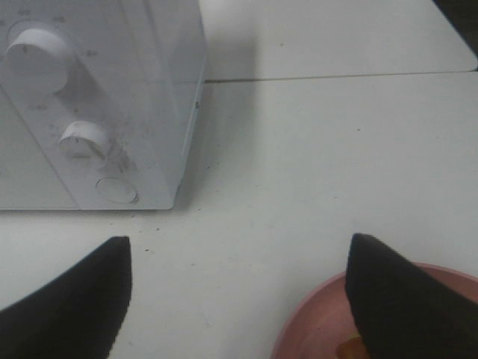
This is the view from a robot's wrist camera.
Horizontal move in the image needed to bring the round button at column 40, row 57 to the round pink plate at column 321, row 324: right.
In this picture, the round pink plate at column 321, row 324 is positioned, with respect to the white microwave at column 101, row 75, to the right.
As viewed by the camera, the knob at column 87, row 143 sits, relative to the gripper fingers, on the left.
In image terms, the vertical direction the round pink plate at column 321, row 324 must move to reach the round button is up.
